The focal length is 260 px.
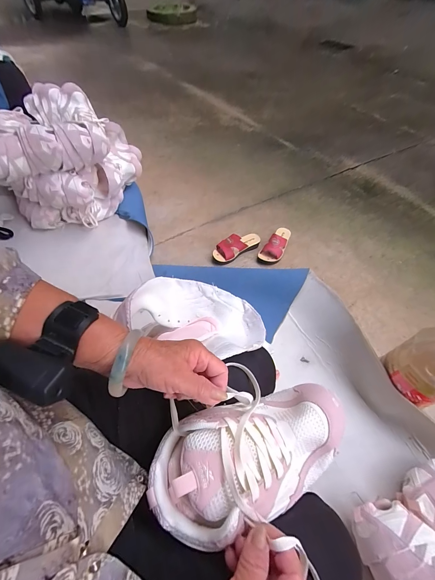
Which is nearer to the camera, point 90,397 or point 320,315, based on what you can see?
point 90,397

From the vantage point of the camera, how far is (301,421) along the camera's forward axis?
0.289 meters

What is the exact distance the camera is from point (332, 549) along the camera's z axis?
0.274 m

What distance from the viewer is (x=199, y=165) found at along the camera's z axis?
1.520 m

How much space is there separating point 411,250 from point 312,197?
513mm

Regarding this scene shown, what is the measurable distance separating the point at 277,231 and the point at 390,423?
0.753m

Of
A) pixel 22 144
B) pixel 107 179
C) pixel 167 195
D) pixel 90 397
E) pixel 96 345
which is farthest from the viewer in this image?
pixel 167 195

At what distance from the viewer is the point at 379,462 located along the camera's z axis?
0.653m

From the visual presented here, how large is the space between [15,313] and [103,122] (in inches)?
41.72

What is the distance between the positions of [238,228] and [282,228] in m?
0.194

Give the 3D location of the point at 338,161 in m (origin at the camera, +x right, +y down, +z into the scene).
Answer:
(0.735, -0.777, 1.563)

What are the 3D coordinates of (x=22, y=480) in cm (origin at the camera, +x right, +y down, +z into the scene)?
(-12.3, 12.1, 16.3)

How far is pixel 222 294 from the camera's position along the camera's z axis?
42.5 centimetres

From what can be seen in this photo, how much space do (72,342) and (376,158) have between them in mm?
2056

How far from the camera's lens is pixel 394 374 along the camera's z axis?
2.072ft

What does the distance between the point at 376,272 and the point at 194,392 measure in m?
1.052

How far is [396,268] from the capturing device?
1078 millimetres

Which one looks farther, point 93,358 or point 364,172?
point 364,172

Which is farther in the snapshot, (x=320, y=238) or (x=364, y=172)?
(x=364, y=172)

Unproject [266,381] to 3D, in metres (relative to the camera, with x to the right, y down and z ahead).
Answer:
(0.069, 0.128, 0.361)

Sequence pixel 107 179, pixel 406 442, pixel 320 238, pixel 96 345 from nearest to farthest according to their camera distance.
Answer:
pixel 96 345
pixel 406 442
pixel 107 179
pixel 320 238

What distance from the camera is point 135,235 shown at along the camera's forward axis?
104.6 cm

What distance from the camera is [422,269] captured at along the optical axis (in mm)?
1077
